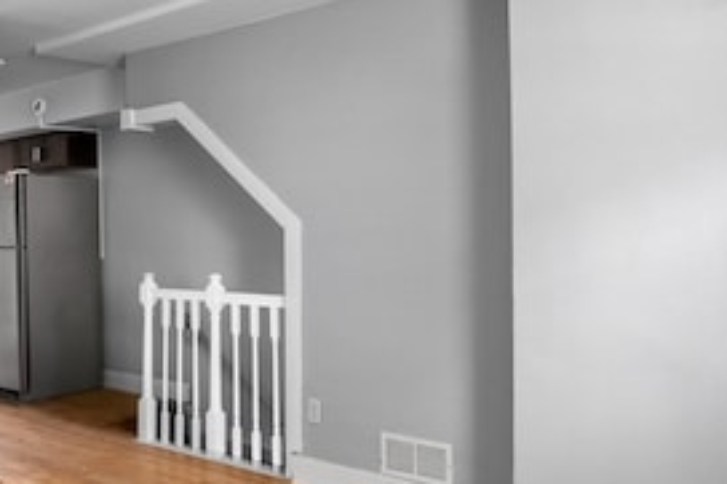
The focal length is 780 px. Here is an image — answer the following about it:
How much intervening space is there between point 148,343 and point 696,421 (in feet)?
9.55

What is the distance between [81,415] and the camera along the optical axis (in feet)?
16.7

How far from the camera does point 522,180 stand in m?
3.02

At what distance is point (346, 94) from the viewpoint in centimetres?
392

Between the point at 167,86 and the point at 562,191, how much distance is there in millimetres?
2538

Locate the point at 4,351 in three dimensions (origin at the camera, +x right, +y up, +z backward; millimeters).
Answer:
(-2688, -836, -5462)

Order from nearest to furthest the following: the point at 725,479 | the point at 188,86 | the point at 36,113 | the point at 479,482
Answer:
1. the point at 725,479
2. the point at 479,482
3. the point at 188,86
4. the point at 36,113

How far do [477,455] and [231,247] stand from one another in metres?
2.18

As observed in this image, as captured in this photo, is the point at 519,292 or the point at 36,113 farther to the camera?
the point at 36,113

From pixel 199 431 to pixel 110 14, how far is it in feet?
7.97

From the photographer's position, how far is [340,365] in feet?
13.0

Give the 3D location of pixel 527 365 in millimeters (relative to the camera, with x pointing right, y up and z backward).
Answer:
(540, -432, -3010)

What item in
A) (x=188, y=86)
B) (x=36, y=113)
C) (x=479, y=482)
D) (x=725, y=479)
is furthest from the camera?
(x=36, y=113)

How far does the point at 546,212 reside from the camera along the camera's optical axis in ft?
9.75

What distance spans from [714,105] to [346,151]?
1.67m

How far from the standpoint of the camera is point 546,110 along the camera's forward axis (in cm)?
296

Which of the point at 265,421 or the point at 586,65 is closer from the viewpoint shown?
the point at 586,65

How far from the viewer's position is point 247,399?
4.88 m

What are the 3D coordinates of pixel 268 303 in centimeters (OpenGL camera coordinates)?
(-53, -33, -421)

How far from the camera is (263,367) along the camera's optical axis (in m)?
4.87

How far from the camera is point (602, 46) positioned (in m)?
2.86

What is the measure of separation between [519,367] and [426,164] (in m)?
1.09

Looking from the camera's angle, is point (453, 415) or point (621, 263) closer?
point (621, 263)
